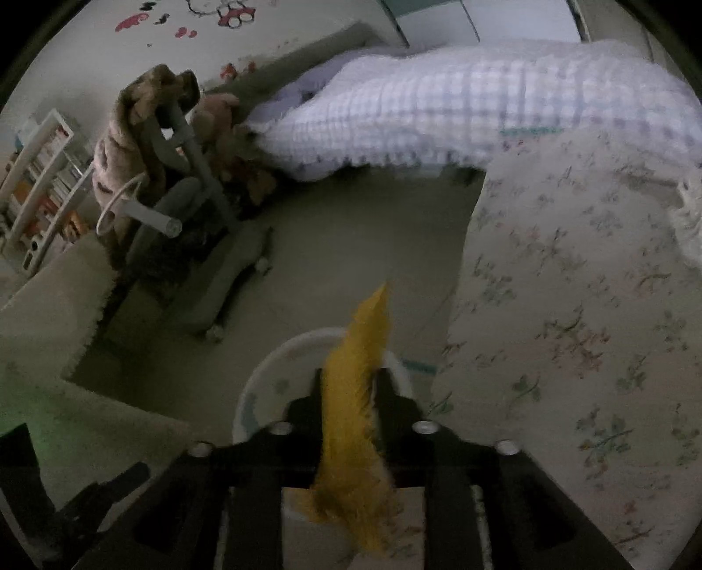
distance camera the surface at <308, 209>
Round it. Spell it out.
One hundred thirteen centimetres
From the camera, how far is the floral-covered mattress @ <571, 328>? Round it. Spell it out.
Fourteen centimetres
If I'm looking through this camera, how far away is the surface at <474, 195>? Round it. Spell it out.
Seventy-two centimetres
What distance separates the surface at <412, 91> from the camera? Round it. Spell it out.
Forty centimetres
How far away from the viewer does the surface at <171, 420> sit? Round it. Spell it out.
Forty-four centimetres
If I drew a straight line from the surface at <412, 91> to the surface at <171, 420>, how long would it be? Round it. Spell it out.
Eighty-three centimetres
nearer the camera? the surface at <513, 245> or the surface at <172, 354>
The surface at <513, 245>
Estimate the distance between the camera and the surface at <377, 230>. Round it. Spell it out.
Eighty-two centimetres
